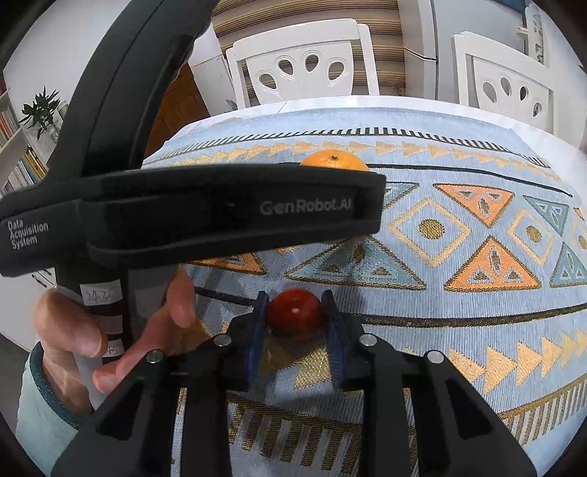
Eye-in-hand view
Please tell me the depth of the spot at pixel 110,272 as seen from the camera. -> 6.6 cm
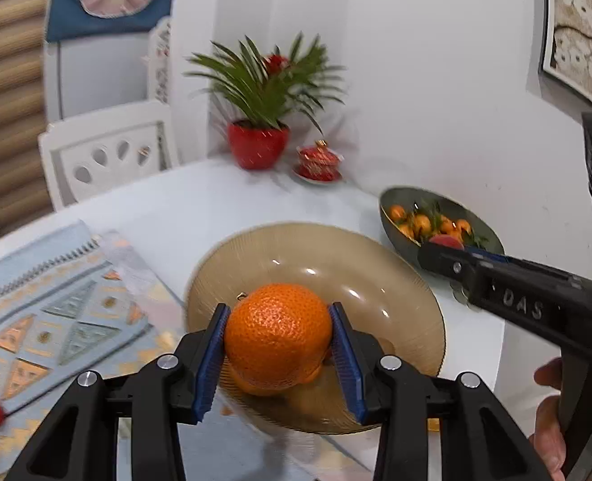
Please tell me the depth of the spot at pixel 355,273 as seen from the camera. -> 36.8 cm
